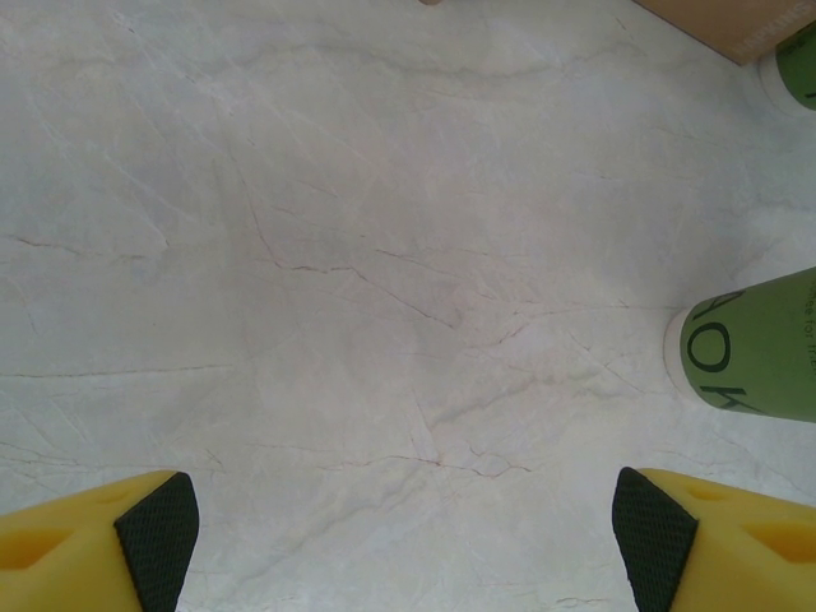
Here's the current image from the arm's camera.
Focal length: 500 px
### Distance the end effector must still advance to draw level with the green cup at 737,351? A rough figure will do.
roughly 6 in

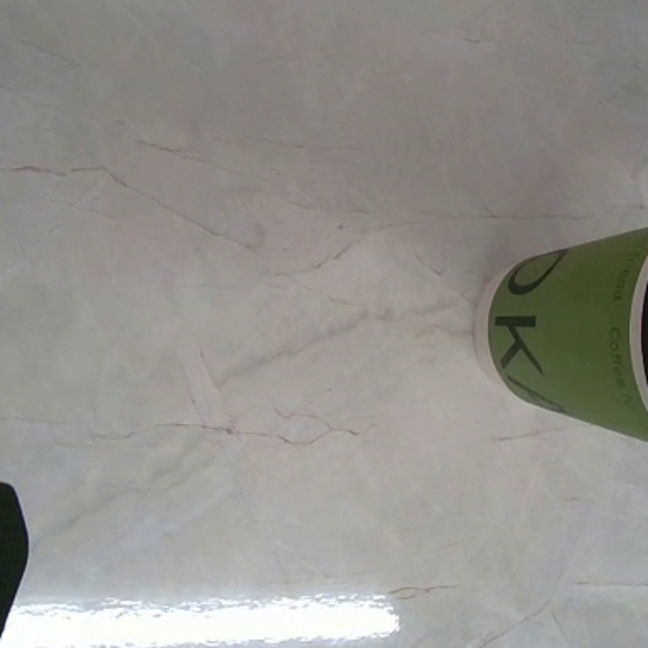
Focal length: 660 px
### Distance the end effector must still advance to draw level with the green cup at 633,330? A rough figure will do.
roughly 4 in

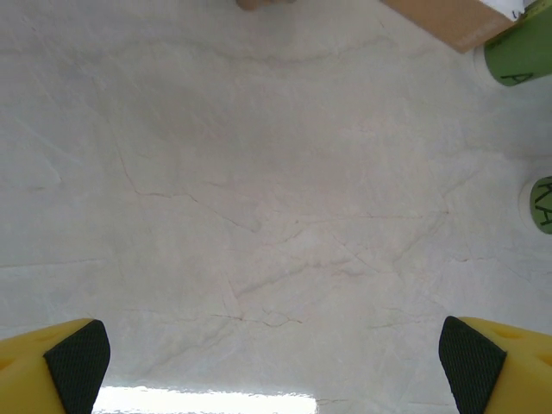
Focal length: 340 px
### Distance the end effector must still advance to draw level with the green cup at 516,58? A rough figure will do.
roughly 12 in

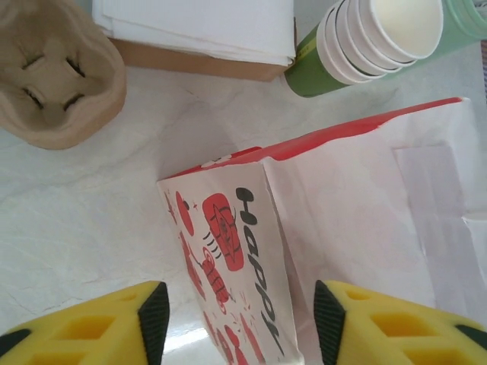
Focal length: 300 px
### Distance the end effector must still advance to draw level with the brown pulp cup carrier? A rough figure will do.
roughly 8 in

